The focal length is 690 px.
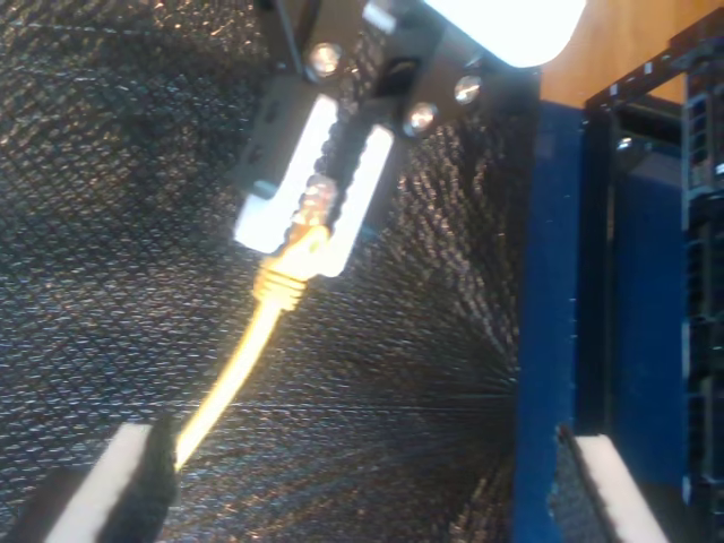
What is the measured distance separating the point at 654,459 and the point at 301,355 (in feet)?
1.136

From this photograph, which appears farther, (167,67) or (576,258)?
(576,258)

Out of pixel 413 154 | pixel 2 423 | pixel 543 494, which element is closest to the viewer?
pixel 2 423

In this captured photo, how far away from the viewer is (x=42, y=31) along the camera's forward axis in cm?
45.5

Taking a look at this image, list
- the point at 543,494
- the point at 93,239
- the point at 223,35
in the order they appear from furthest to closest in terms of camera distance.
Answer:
the point at 543,494 > the point at 223,35 > the point at 93,239

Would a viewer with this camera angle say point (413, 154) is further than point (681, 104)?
No

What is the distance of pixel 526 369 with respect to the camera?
23.93 inches

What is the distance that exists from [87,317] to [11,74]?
16.4cm

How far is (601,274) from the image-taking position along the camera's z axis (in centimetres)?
62.4

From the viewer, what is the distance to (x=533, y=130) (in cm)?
59.7

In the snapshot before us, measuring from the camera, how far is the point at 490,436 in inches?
21.44

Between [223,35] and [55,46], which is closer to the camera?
[55,46]

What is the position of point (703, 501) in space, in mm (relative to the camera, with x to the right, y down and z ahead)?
(224, 157, 468)

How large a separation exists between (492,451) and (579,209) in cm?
25.4

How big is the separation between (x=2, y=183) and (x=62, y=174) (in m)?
0.036

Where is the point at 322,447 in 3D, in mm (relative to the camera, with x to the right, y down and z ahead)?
(-34, 127, 491)

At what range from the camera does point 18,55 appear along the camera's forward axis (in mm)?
448

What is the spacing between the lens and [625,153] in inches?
26.06

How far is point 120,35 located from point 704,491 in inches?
19.75

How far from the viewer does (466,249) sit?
55.7 centimetres

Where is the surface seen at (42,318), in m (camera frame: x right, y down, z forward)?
(-0.207, 0.032, 0.439)

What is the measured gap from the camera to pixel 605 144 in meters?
0.653

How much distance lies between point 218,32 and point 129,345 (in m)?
0.230
